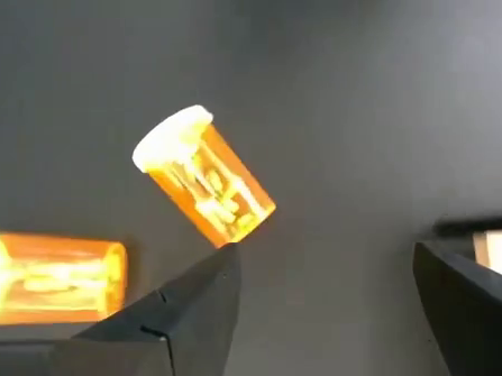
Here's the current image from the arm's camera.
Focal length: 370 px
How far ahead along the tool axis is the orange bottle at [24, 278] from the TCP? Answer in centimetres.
Roughly 4.8 centimetres
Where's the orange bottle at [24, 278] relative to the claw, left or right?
Left
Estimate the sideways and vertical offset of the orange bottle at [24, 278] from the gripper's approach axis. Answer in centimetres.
14.0 centimetres left, then 3.7 centimetres down
